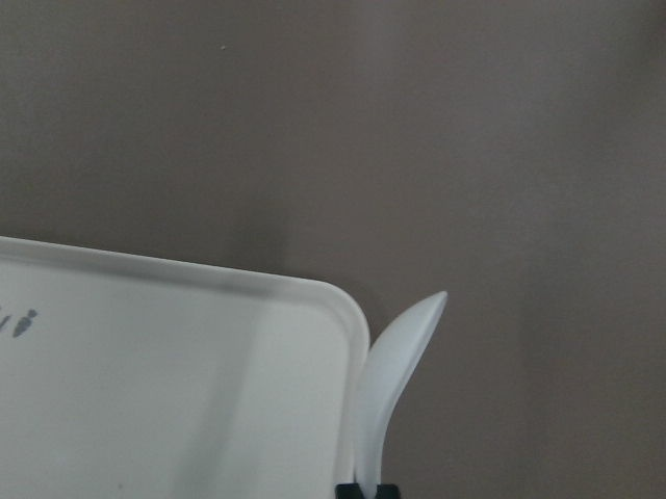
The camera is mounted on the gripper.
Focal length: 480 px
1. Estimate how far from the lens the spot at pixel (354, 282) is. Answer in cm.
29
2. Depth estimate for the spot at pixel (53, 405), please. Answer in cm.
26
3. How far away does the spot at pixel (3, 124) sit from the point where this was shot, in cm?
31
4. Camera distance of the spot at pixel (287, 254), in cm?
30
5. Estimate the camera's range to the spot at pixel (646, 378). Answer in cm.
29
